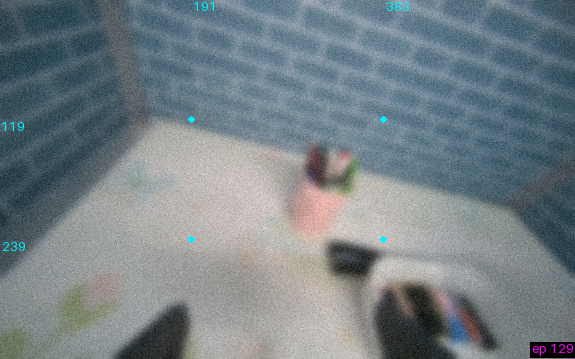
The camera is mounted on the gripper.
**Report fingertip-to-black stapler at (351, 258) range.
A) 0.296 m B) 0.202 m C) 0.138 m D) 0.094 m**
A) 0.296 m

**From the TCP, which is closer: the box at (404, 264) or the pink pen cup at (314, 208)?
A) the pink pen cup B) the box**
A) the pink pen cup

